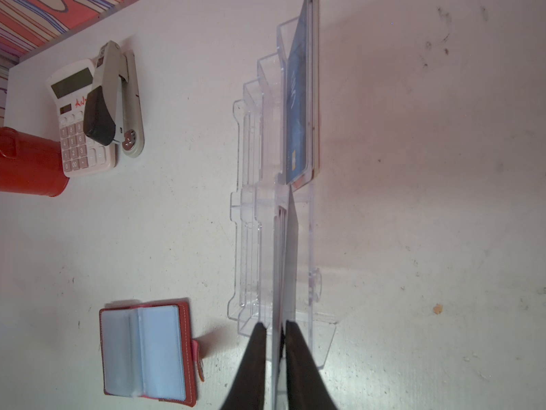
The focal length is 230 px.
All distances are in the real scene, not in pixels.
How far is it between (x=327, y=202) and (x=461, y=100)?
0.13m

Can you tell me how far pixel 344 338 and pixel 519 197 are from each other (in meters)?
0.17

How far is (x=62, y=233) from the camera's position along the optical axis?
0.39m

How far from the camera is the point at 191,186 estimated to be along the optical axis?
0.29 metres

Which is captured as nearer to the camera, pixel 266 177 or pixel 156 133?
pixel 266 177

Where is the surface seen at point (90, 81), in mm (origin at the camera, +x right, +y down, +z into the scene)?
(-264, -167, 334)

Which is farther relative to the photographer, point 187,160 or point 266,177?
point 187,160

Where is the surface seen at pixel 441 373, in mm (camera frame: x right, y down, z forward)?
(131, 122, 177)

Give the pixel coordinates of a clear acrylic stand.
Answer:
[252, 213]

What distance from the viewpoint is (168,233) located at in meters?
0.30

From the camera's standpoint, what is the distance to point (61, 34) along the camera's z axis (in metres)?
0.47

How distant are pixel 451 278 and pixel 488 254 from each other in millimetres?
30

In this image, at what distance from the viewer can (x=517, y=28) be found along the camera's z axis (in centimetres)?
17.3

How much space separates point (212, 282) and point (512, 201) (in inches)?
10.99

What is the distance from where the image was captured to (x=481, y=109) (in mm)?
178

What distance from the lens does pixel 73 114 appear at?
0.36m

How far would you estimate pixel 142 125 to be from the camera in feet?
1.09
